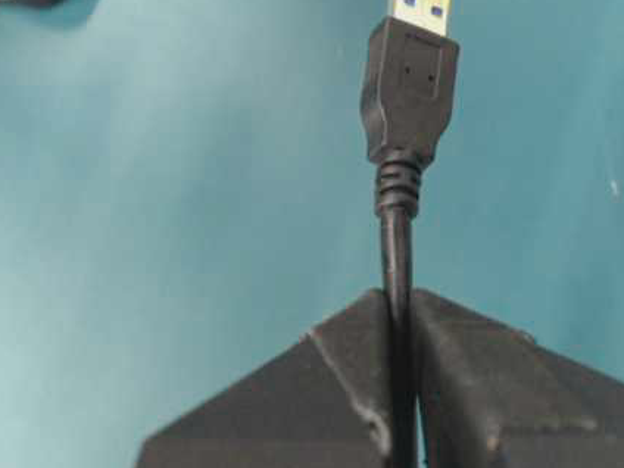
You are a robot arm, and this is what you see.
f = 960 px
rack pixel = rack not found
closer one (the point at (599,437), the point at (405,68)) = the point at (599,437)
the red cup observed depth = red cup not found
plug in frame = yes
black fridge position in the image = not in frame
